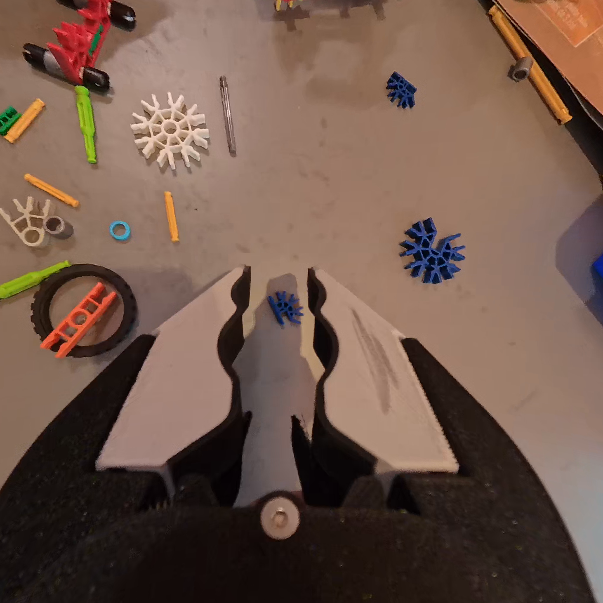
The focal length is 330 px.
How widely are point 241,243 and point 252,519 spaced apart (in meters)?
0.145

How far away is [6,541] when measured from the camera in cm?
4.8

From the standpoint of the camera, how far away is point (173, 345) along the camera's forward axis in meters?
0.089

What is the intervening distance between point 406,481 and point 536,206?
0.226m

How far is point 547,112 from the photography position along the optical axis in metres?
0.229

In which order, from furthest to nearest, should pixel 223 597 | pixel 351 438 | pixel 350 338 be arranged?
pixel 350 338 > pixel 351 438 > pixel 223 597

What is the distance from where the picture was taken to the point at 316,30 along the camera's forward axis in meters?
0.197

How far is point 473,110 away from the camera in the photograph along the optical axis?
0.217 m

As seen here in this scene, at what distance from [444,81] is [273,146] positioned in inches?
4.66

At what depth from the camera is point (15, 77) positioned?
15.8 cm

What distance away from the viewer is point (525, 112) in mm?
225

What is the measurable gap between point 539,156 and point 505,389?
0.151 meters

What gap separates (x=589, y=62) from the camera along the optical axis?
21.6 centimetres

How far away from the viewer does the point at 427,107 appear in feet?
0.688

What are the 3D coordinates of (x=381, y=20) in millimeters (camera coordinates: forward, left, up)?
(207, -47, 170)

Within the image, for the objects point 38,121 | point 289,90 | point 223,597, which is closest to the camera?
point 223,597

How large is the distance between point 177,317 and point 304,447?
0.368ft

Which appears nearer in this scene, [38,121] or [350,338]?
[350,338]

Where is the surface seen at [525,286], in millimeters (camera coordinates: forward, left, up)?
(215, -138, 9)

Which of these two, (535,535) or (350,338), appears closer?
(535,535)

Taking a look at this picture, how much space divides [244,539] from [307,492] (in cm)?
14.3

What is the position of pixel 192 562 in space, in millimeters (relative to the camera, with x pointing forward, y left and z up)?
(45, 15, -37)

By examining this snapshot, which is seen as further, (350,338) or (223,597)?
(350,338)
